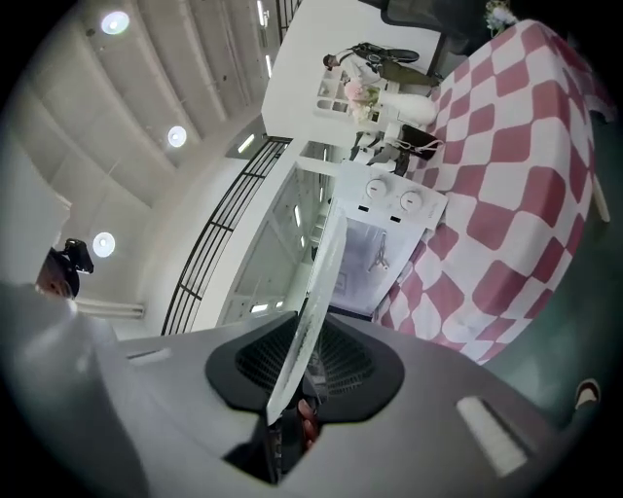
<question>Range to the spot at pixel (335, 142)?
A. 2.82 meters
B. 5.05 meters
C. 1.58 meters</question>
<answer>A</answer>
<question>Could you tell me how far apart the spot at pixel (335, 142) and the spot at pixel (422, 197) really are?
A. 3.41 meters
B. 5.14 meters</question>
<answer>A</answer>
<question>I'm wondering how far the spot at pixel (201, 210) is from the spot at pixel (187, 198).
A. 1.82 meters
B. 0.62 meters
C. 1.06 meters
D. 0.36 meters</question>
<answer>B</answer>
<question>I'm trying to figure out if the spot at pixel (256, 129) or the spot at pixel (201, 210) is closer to the camera. Which?
A. the spot at pixel (256, 129)
B. the spot at pixel (201, 210)</question>
<answer>B</answer>
<question>Distance from the spot at pixel (197, 260) to the spot at pixel (256, 129)?
A. 8.38 meters
B. 3.83 meters</question>
<answer>B</answer>
<question>Depth estimate for the spot at pixel (197, 260), please.
A. 0.75 meters
B. 1.42 meters
C. 5.08 meters
D. 2.68 meters</question>
<answer>D</answer>
<question>Which object lies further away from the lens, the spot at pixel (422, 197) or the spot at pixel (187, 198)?
A. the spot at pixel (187, 198)
B. the spot at pixel (422, 197)</question>
<answer>A</answer>
